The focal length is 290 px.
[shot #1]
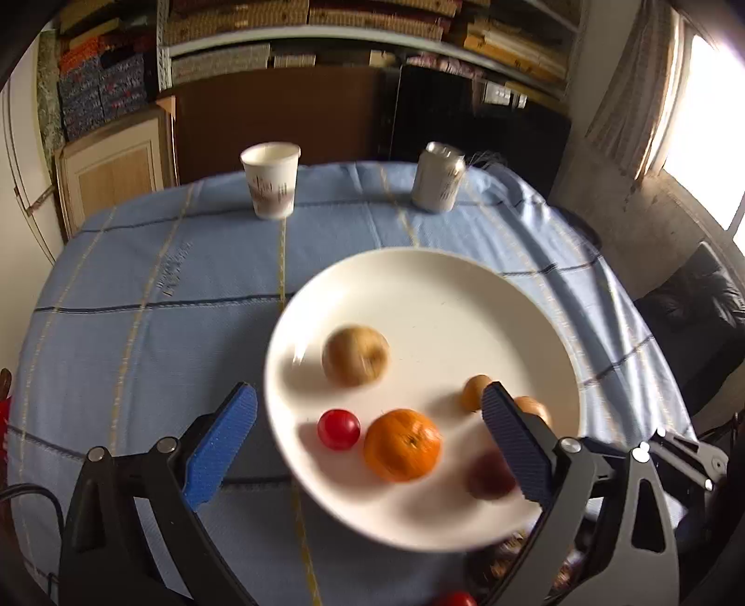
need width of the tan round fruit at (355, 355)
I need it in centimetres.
4.4 cm
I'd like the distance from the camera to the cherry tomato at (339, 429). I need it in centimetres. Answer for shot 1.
16.3 cm
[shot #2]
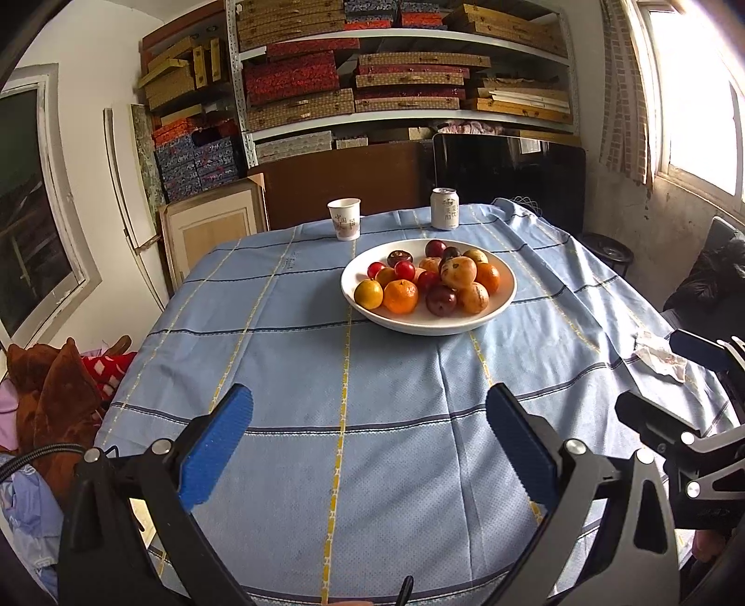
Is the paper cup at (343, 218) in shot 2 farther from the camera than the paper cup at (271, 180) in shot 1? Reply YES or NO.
YES
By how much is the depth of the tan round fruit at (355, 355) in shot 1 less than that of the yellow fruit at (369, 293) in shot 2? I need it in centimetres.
17.5 cm
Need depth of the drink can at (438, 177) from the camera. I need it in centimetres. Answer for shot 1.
34.7 cm
